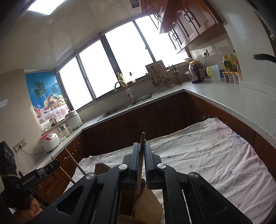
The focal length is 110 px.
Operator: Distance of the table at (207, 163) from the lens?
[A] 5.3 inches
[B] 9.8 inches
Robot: B
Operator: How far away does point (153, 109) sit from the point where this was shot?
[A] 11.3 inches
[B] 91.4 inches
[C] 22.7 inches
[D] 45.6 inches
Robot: D
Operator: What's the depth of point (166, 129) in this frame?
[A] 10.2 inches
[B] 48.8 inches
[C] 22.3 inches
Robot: B
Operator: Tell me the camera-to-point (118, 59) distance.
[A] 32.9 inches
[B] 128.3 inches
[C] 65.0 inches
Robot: C
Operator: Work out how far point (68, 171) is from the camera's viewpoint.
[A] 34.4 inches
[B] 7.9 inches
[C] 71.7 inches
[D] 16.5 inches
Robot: A
